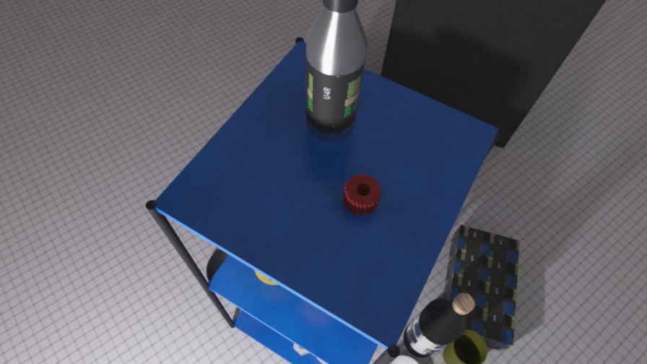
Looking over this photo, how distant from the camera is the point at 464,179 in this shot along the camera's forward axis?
18.50 inches

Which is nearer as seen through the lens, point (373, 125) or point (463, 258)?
point (373, 125)

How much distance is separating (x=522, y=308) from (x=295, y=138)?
762 mm

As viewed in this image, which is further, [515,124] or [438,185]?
[515,124]

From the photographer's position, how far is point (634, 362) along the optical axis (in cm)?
92.6

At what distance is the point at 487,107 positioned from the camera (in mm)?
1104

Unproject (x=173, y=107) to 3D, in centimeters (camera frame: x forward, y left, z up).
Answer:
(122.9, 42.7, 21.1)

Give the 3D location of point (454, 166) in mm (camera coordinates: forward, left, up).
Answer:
(478, -145, 17)

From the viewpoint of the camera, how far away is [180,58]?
1328 mm

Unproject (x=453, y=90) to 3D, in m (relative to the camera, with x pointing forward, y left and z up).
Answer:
(1.108, -0.333, 0.235)

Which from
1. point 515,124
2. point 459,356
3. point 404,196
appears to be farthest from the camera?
point 515,124

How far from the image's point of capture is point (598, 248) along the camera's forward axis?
105.7 cm

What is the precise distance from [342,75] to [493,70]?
0.737 meters

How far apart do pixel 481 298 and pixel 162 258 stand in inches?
28.31

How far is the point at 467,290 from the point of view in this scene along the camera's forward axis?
3.025ft

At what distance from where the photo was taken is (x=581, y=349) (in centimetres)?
93.5

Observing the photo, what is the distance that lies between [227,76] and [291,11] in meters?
0.352

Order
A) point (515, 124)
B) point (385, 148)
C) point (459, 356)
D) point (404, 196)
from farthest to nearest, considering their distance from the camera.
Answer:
point (515, 124), point (459, 356), point (385, 148), point (404, 196)

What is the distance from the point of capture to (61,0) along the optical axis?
1442mm

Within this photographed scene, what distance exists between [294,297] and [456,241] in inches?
18.66

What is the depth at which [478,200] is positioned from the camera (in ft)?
3.651

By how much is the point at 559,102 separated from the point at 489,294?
0.700 m

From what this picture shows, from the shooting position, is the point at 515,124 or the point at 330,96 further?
the point at 515,124
